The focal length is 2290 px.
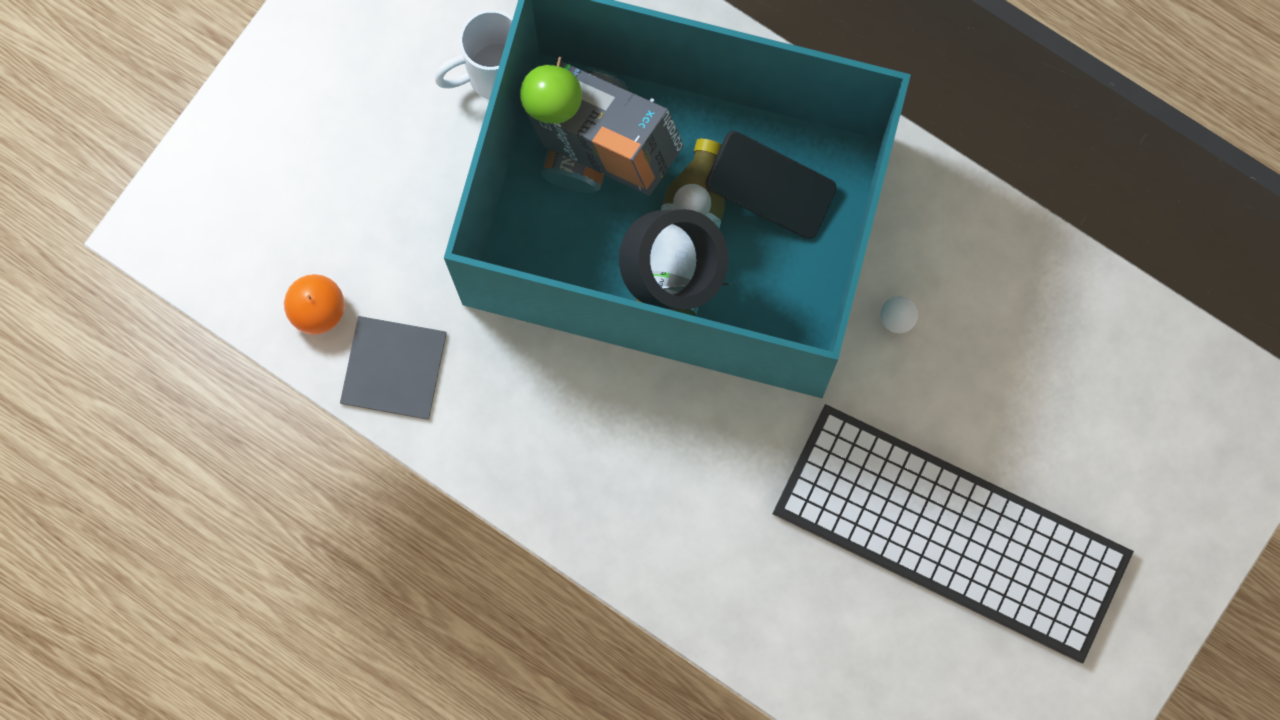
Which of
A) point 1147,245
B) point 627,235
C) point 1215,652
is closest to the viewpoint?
point 627,235

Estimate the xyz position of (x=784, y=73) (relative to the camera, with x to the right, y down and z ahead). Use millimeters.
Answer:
(149, -296, 2360)

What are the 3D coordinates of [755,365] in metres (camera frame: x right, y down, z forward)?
(0.119, 0.006, 2.363)

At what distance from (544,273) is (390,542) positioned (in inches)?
32.43

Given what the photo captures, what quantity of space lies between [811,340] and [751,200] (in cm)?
16.4

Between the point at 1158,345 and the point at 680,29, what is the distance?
2.038 feet

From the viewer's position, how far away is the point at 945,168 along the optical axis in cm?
248.9

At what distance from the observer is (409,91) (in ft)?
8.24

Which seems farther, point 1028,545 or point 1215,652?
point 1215,652

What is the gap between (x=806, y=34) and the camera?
2785 mm

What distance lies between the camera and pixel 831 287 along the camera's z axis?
8.079 ft

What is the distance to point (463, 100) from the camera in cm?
250.8

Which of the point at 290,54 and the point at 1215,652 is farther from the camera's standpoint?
the point at 1215,652

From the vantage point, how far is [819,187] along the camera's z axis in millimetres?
2459

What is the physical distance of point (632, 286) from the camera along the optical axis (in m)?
2.33

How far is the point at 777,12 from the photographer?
2.78 meters

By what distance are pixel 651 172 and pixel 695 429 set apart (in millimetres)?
286
